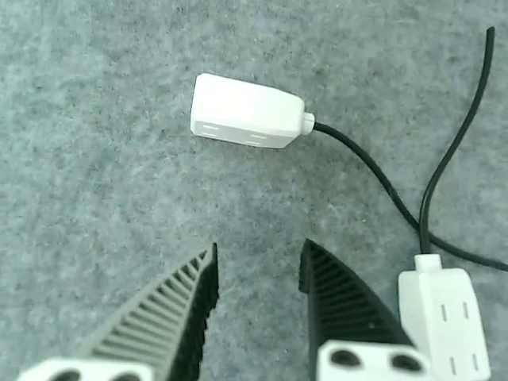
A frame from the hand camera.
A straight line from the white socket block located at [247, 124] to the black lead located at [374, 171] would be 0.074 metres long.
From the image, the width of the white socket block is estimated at 0.030 metres.
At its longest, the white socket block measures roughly 0.057 metres.
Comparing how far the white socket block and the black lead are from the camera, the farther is the black lead.
